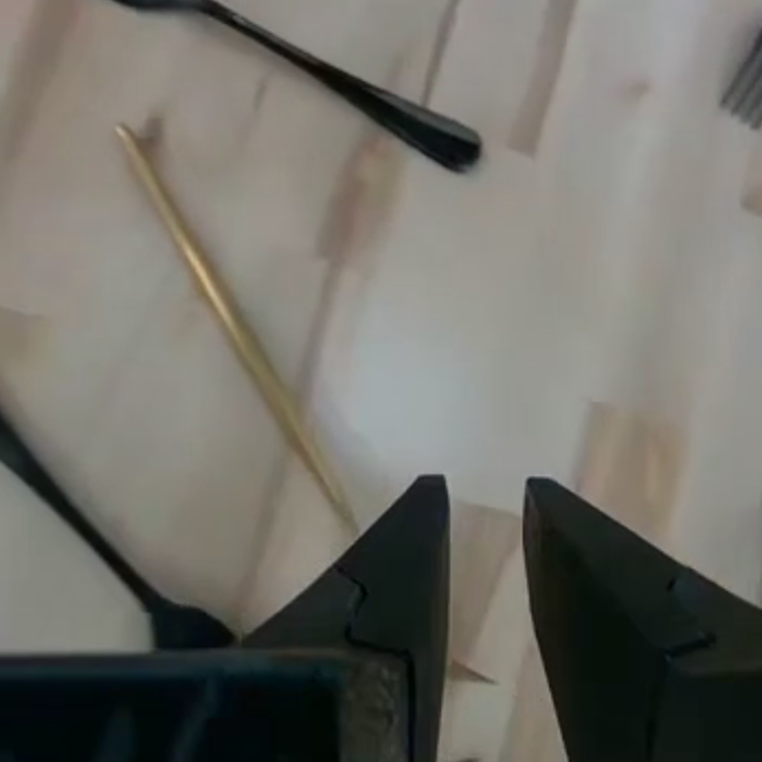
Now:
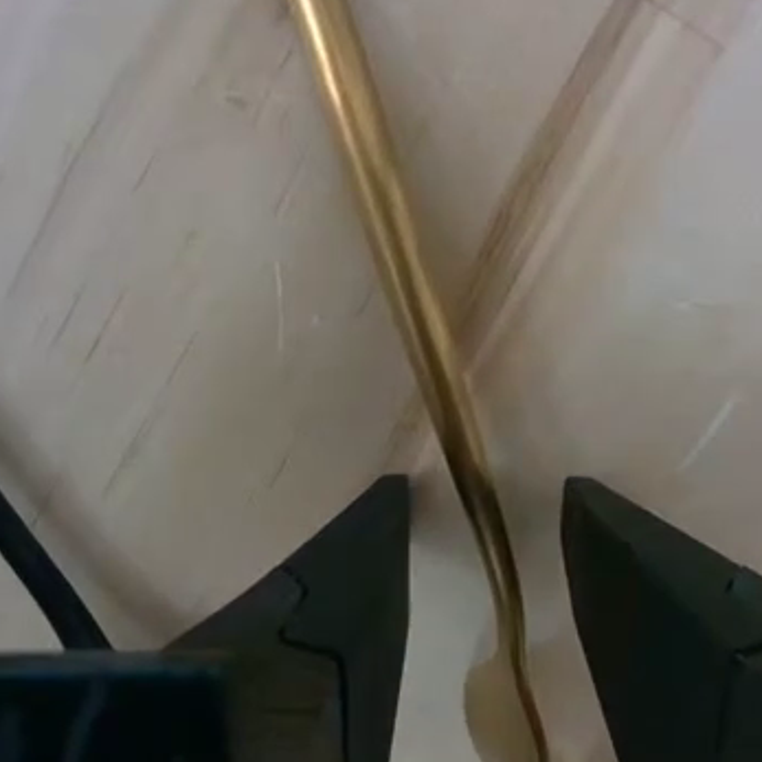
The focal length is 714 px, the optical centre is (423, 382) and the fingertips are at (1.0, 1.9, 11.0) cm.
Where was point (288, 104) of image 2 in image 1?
[209, 331]
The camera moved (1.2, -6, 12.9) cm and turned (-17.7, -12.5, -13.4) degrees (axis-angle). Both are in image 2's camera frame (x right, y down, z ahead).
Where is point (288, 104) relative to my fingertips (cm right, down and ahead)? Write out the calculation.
Same point in image 1: (209, 331)
Lens distortion: small
With the camera's turn undone = (209, 331) rotated by (17.7, 12.5, 13.4) degrees = (405, 71)
Parallax in x = 405 - 288 = 117 px
Pixels from centre = 405 - 423 = -18 px
Depth = (focal length * move right - pixels from centre * move ahead) / parallax = (714 * 1.2 - (-18) * 12.9) / 117 = (856.8 - (-232.2)) / 117 = 1089 / 117 = 9.3 cm
Right of the camera = (x - centre x) * depth / focal length = (288 - 423) * 9.3 / 714 = -1.8 cm
Down from the camera = (y - centre y) * depth / focal length = (104 - 382) * 9.3 / 714 = -3.6 cm
From the fingertips = (right, down, depth) - fingertips = (-1.8, -3.6, 9.3) - (1.0, 1.9, 11.0) = (-2.8, -5.5, -1.7) cm
Would closing now pinch that exact spot? no
